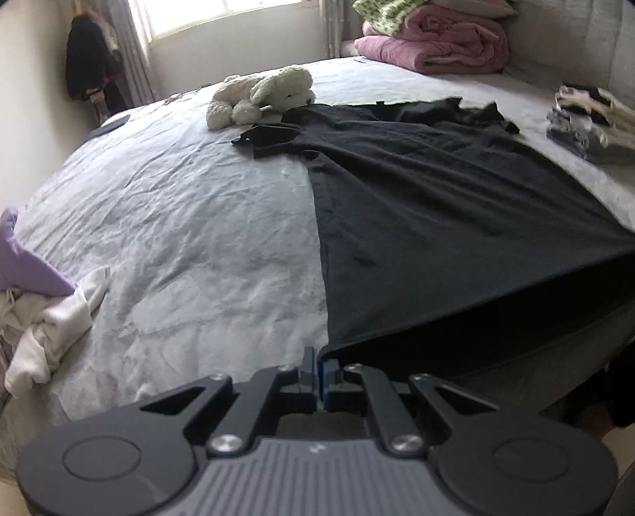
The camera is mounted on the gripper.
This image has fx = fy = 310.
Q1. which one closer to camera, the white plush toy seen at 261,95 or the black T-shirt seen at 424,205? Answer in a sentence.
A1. Looking at the white plush toy seen at 261,95 and the black T-shirt seen at 424,205, the camera sits closer to the black T-shirt.

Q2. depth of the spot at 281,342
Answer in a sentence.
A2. The spot at 281,342 is at a depth of 22.9 centimetres.

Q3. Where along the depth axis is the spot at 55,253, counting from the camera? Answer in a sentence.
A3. The camera is separated from the spot at 55,253 by 40.6 centimetres.

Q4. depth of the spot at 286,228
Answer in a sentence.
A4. The estimated depth of the spot at 286,228 from the camera is 33.7 centimetres.

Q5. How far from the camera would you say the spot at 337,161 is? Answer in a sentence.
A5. The z-distance from the camera to the spot at 337,161 is 42.5 centimetres.

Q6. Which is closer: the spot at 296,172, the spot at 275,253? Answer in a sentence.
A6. Of the two, the spot at 296,172 and the spot at 275,253, the one nearest the camera is the spot at 275,253.

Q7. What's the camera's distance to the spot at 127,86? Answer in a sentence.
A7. The spot at 127,86 appears at a camera distance of 193.4 centimetres.

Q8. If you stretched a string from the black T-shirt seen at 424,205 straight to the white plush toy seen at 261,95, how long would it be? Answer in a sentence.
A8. Measured in 3D, the distance from the black T-shirt seen at 424,205 to the white plush toy seen at 261,95 is 50.5 centimetres.

